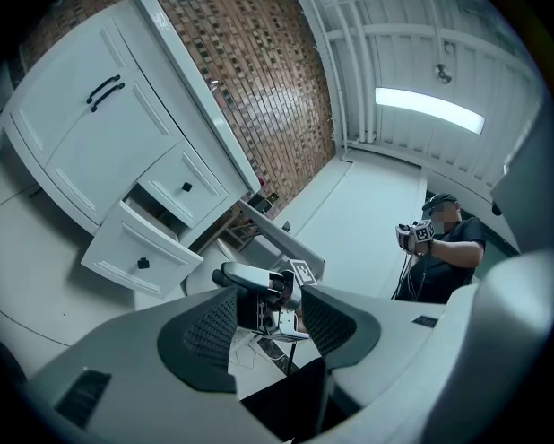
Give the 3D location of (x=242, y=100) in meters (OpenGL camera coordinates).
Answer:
(-0.246, 0.890, -0.764)

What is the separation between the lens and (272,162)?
1.225 metres

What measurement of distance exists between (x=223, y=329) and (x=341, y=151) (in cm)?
257.2

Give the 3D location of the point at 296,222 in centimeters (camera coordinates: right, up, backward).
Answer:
(21.1, -1.0, -147.5)

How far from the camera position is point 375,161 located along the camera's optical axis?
1666mm

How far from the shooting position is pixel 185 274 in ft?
1.233

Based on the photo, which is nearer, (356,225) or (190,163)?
(190,163)

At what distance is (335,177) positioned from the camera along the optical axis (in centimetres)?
169.8

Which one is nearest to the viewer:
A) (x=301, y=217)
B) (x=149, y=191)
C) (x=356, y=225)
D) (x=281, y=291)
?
(x=281, y=291)

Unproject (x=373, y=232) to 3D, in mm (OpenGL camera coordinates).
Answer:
(933, -108, -1160)

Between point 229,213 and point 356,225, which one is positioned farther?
point 356,225

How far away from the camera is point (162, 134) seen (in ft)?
0.979

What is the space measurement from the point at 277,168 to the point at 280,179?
0.135 metres

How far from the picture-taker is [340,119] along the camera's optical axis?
1.669m

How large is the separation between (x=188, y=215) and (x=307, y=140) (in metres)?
1.520

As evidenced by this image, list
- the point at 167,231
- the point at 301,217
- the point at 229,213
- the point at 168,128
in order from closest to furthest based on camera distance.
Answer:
the point at 168,128 < the point at 167,231 < the point at 229,213 < the point at 301,217

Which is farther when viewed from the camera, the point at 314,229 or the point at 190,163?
the point at 314,229

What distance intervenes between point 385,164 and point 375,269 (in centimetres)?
154.5

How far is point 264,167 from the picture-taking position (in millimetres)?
1191

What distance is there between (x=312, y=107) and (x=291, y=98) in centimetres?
36.9

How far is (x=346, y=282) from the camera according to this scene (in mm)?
1009

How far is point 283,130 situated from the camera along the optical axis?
3.749 feet

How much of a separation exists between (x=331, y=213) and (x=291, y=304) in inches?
53.20
